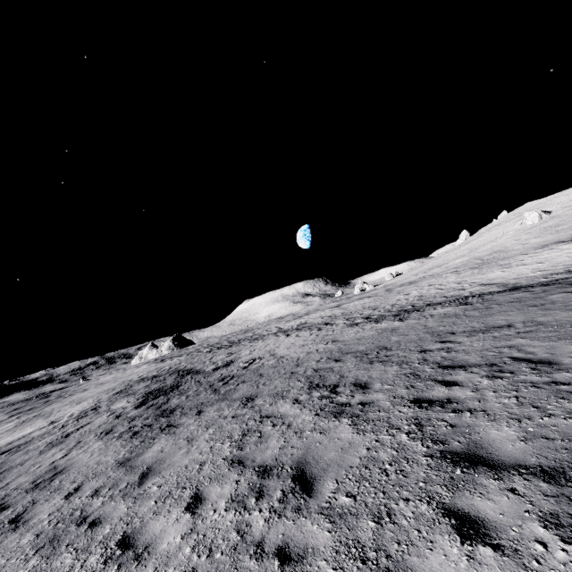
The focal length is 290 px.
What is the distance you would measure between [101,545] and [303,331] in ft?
85.3

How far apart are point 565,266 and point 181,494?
25.5m

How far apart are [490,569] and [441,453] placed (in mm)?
1819

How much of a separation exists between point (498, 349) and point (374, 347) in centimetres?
531

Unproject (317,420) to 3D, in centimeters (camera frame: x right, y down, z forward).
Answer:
(75, 318, 676)

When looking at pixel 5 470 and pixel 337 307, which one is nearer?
pixel 5 470

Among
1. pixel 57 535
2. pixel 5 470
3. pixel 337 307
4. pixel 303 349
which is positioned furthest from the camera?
pixel 337 307

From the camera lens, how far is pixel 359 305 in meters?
40.1

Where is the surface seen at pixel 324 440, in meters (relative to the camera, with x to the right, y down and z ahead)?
(0.78, 3.09, 5.73)

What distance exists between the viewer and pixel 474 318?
12.6m

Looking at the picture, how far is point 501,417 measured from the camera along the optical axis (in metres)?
4.73

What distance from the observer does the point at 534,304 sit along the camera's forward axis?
1195cm

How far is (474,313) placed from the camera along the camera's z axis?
13.7m

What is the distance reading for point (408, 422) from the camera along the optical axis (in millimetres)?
5461

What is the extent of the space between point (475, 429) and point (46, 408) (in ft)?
120

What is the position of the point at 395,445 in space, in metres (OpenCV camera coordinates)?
(1.85, 2.70, 4.84)

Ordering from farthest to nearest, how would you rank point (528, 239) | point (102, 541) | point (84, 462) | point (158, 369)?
point (528, 239)
point (158, 369)
point (84, 462)
point (102, 541)

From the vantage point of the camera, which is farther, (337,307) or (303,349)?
(337,307)

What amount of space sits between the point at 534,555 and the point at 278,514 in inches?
113

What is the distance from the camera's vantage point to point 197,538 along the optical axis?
4.02 m

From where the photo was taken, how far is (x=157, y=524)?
461 centimetres

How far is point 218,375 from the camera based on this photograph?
17.5 meters
